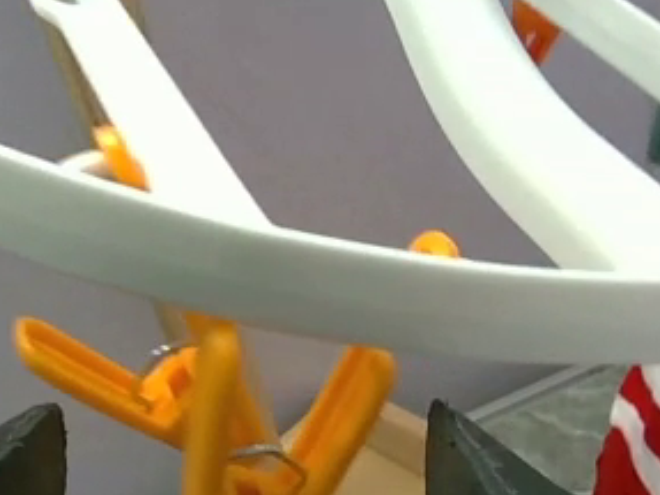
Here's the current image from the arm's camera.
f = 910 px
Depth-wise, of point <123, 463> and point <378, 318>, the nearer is point <378, 318>.
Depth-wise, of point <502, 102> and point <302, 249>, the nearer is point <302, 249>.
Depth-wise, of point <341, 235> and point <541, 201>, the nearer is point <541, 201>.
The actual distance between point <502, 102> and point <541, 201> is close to 0.023 meters.
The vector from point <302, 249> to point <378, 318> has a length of 0.014 meters.
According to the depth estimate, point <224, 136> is 0.569 meters from the camera.
